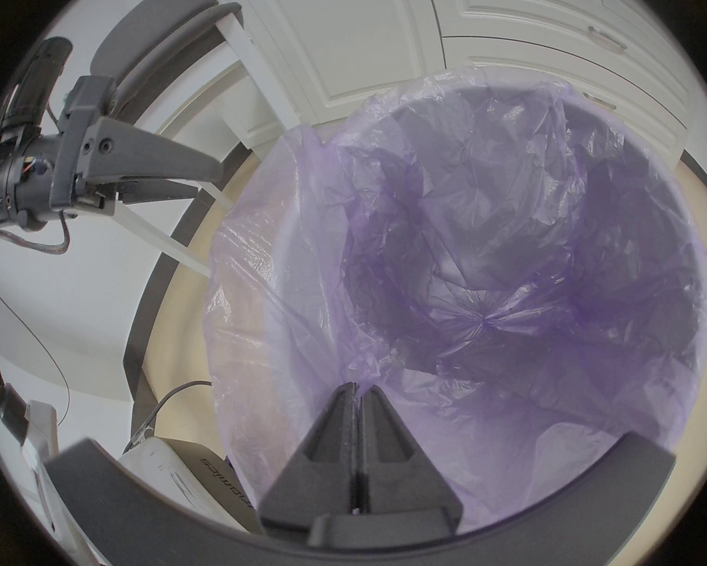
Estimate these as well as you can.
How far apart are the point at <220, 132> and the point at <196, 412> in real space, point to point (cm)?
116.9
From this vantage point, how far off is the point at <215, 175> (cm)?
8.5
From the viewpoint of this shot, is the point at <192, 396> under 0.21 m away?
No.
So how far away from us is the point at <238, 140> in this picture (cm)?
82.0
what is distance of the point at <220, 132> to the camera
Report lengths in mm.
723
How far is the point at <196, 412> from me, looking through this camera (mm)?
364
